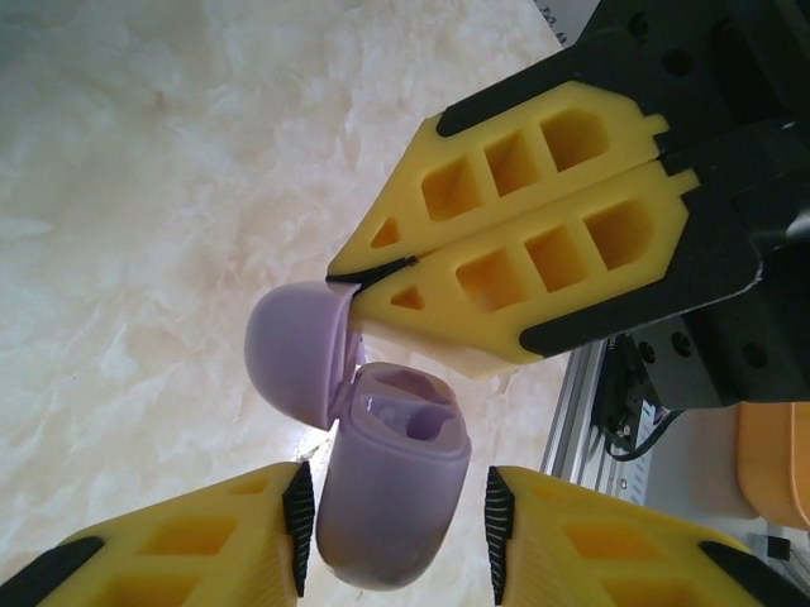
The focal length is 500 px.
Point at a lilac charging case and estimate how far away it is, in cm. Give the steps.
Position in the image: (400, 452)
Endpoints: (310, 283), (425, 568)
Span in pixels = sqrt((425 - 310)**2 + (568 - 283)**2) = 307 px
Actual span ~ 5.2 cm
Distance = focal length * actual span / span in pixels = 500 * 5.2 / 307 = 8.5 cm
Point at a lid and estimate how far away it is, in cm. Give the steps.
Position in the image: (301, 350)
Endpoints: (303, 283), (303, 421)
Span in pixels = 421 - 283 = 138 px
Actual span ~ 2.4 cm
Distance = focal length * actual span / span in pixels = 500 * 2.4 / 138 = 8.7 cm
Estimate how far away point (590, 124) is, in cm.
9.0
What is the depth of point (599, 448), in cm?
45.2
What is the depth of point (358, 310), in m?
0.094
